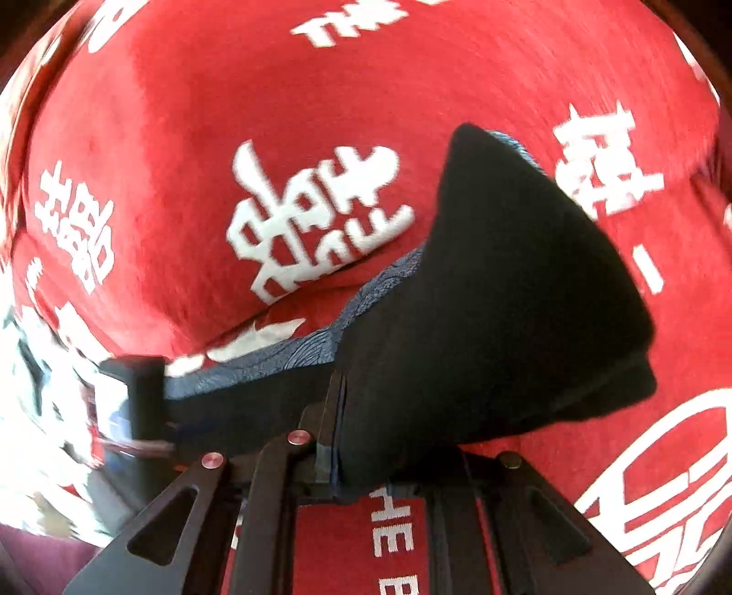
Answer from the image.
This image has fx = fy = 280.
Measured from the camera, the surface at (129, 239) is 0.27m away.
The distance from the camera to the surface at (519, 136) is 0.18m.
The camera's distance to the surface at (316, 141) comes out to 0.21m.
